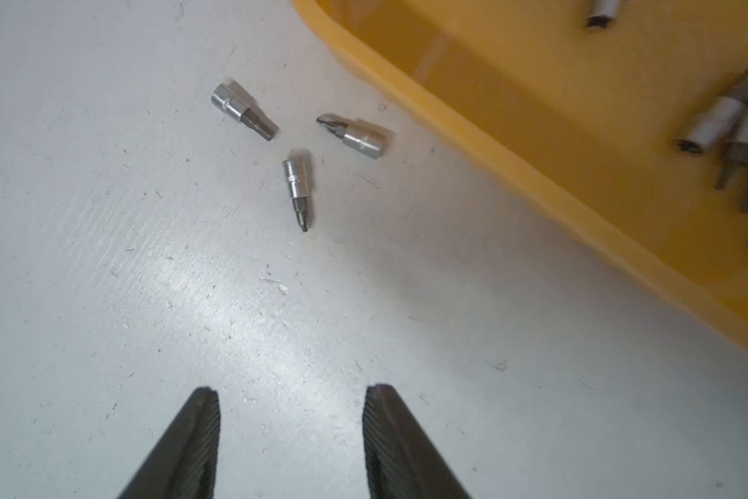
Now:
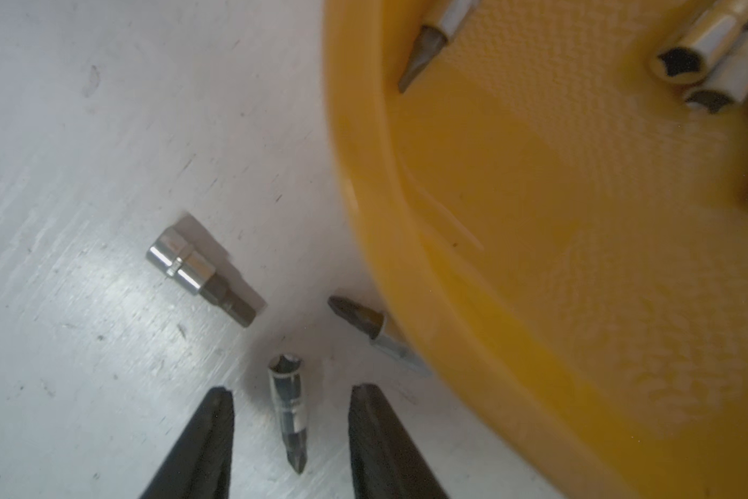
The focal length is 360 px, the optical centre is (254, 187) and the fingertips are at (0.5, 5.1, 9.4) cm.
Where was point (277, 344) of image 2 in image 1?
[288, 154]
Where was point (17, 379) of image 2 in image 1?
[142, 188]
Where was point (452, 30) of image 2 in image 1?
out of view
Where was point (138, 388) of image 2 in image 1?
[209, 189]
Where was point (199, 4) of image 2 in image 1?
out of view
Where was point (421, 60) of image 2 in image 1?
out of view
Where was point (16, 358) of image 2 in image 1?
[142, 176]
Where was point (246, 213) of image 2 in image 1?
[266, 76]
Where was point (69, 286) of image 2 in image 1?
[170, 131]
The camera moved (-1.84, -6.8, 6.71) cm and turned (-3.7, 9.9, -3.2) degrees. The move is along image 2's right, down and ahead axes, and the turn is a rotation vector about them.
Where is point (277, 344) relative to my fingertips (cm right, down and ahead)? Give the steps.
Same point in image 1: (288, 154)
Lens distortion: small
With the camera's turn undone = (288, 154) rotated by (3.7, -9.9, 3.2) degrees = (228, 131)
Shift in y = 131 - 344 = -213 px
Pixels from centre = 131 - 187 = -56 px
Depth = (focal length · move down - pixels from centre · move ahead) / shift = (360 · (-6.8) - (-56) · 6.71) / (-213) = (-2448 - (-375.76)) / (-213) = -2072.24 / (-213) = 9.7 cm
Right of the camera ≈ 0.6 cm
Down from the camera ≈ 3.9 cm
From the fingertips = (right, down, depth) - fingertips = (0.6, 3.9, 9.7) - (0.5, 5.1, 9.4) = (0.1, -1.2, 0.3) cm
Between the fingers? maybe
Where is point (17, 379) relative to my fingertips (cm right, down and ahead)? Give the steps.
Same point in image 1: (142, 188)
Lens distortion: small
With the camera's turn undone = (142, 188) rotated by (3.7, -9.9, 3.2) degrees = (70, 155)
Shift in y = 155 - 379 = -224 px
Pixels from centre = 155 - 187 = -32 px
Depth = (focal length · move down - pixels from centre · move ahead) / shift = (360 · (-6.8) - (-32) · 6.71) / (-224) = (-2448 - (-214.72)) / (-224) = -2233.28 / (-224) = 10.0 cm
Right of the camera ≈ -6.7 cm
Down from the camera ≈ 5.0 cm
From the fingertips = (right, down, depth) - fingertips = (-6.7, 5.0, 10.0) - (0.5, 5.1, 9.4) = (-7.2, -0.1, 0.6) cm
Between the fingers? no
